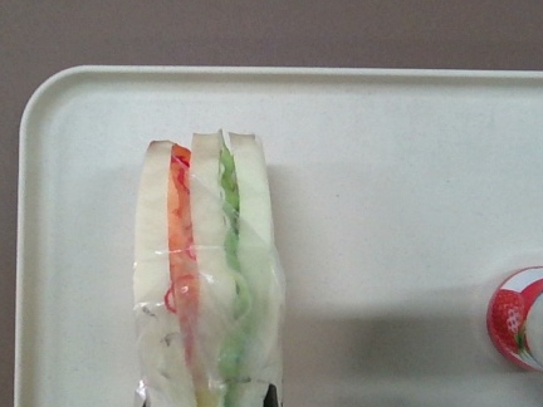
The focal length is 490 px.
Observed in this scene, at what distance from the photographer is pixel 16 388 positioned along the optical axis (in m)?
0.23

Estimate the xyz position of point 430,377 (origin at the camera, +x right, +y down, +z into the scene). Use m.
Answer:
(0.078, 0.085, 0.238)

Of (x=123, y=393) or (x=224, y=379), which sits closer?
(x=224, y=379)

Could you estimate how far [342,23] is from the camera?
252mm

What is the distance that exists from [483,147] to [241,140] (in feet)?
0.45

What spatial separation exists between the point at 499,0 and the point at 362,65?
0.07m

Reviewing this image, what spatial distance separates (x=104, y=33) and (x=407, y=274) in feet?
0.64

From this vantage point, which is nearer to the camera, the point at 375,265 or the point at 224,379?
the point at 224,379

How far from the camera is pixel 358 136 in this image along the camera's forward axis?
24.5cm

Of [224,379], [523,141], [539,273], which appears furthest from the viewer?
[523,141]

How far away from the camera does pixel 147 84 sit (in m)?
0.25

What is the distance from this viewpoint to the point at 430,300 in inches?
9.46

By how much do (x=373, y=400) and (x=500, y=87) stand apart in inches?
6.49

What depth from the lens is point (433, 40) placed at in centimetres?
25.1

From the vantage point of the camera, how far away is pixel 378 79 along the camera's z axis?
0.801 ft

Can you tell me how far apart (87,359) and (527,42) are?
0.889 ft

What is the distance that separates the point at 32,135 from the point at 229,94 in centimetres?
10.0

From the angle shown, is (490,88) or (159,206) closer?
(159,206)

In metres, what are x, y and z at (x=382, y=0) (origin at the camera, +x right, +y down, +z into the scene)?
(0.055, -0.101, 0.253)

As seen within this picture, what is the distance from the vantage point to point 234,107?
0.25 meters

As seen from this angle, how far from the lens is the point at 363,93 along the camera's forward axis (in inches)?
9.71

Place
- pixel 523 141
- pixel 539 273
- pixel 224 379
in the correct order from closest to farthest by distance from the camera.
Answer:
pixel 224 379
pixel 539 273
pixel 523 141

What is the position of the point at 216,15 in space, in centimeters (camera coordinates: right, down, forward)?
(-2.8, -9.5, 25.2)
